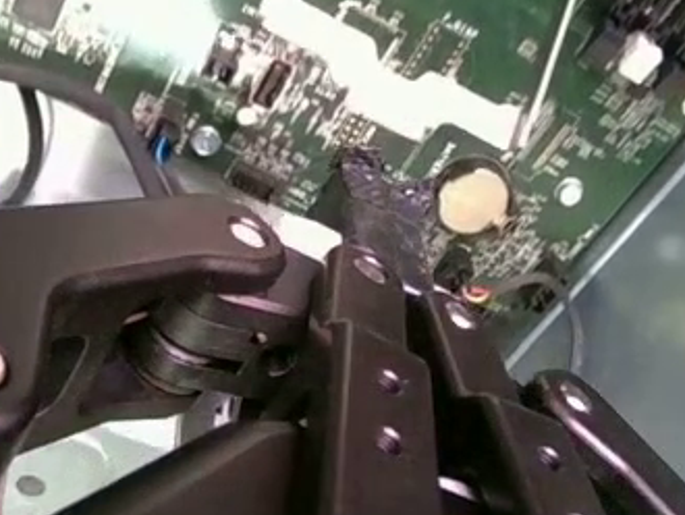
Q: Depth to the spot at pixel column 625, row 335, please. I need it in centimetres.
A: 21.7
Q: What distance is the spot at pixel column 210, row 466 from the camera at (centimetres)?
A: 7.8
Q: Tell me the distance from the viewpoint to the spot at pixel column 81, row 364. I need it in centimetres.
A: 9.7
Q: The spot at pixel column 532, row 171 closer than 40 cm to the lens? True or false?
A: True
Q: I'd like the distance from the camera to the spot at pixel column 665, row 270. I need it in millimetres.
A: 214
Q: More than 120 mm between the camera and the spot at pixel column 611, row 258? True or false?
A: True
